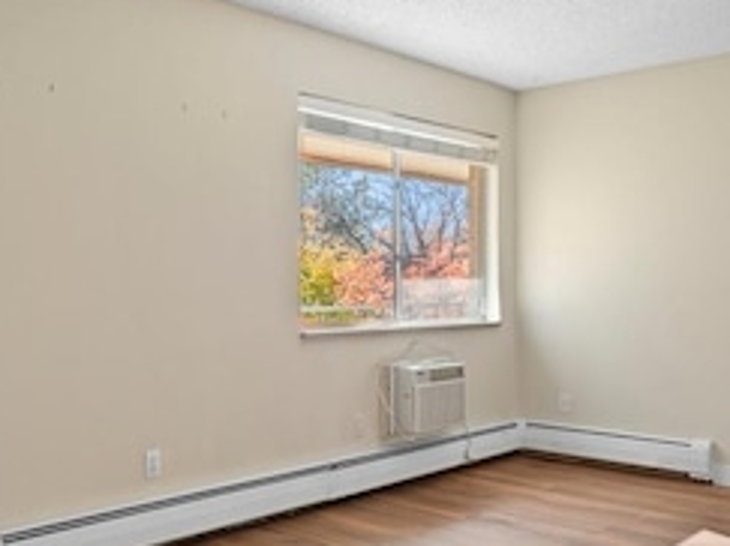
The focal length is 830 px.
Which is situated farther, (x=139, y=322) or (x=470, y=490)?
(x=470, y=490)

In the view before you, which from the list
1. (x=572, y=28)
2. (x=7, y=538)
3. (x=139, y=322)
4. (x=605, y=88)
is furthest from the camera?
(x=605, y=88)

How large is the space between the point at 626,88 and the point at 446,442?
2.49 metres

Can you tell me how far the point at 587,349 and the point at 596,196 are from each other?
3.28 feet

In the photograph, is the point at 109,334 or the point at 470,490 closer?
the point at 109,334

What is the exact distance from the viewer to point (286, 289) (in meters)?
4.23

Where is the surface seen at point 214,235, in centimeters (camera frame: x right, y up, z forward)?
(-72, 18, 388)

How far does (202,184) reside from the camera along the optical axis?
151 inches

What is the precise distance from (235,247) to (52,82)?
3.76 ft

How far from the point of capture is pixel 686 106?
506 cm

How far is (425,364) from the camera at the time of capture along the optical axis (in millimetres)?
4868

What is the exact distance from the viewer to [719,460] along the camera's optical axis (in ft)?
16.0

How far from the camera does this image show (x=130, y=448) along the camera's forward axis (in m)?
3.49

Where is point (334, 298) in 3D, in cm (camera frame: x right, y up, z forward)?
(-18, -14, 462)

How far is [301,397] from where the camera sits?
4289 mm

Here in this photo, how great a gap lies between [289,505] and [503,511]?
3.58 ft

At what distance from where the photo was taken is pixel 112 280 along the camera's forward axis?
3.46m

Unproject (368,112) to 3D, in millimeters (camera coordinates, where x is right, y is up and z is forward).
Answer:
(4, 911, 4713)

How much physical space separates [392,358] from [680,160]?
2103 millimetres

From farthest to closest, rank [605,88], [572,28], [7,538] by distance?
[605,88], [572,28], [7,538]

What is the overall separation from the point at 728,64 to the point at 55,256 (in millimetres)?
3882

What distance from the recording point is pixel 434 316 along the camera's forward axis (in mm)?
5294

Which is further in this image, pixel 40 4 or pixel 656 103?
pixel 656 103
